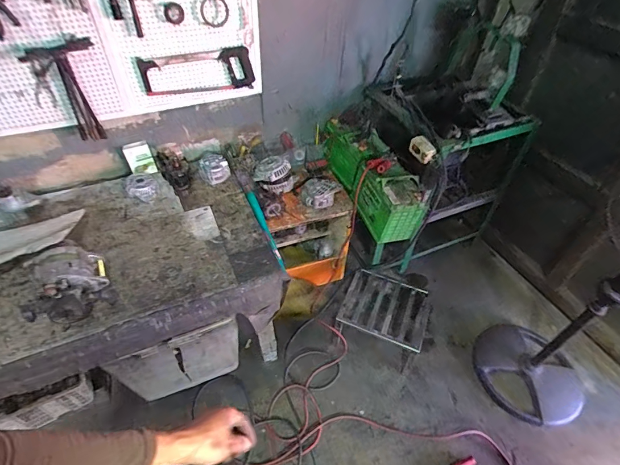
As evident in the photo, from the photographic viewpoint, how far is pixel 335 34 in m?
1.536

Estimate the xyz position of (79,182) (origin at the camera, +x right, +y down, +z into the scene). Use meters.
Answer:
(-0.925, -0.202, 1.453)

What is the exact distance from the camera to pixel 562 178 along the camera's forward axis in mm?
1662

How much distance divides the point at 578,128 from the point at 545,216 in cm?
44.1

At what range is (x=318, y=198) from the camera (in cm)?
150.2

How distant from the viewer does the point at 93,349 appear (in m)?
1.012

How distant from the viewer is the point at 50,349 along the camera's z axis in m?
0.970

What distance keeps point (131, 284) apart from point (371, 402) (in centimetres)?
100.9

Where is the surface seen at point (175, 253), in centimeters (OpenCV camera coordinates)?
(-45.9, 7.1, 123.1)

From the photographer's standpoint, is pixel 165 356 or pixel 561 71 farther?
pixel 561 71

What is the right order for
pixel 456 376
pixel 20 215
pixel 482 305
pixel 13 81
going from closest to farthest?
pixel 13 81, pixel 20 215, pixel 456 376, pixel 482 305

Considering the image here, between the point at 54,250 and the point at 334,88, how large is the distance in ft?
4.192

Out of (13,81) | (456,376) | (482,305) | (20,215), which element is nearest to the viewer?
(13,81)

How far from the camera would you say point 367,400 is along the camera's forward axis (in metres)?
1.454

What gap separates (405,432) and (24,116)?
5.777 ft

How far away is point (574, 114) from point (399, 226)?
0.871 m

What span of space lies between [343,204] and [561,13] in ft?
3.806

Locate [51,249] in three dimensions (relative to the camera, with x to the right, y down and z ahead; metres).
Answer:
(-0.741, 0.050, 1.035)

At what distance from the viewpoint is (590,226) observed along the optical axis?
5.353ft

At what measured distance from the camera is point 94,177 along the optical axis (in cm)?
147.1

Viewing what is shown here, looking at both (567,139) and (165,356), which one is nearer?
(165,356)

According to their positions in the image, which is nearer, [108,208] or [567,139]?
[108,208]

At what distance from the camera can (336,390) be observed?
4.797 feet
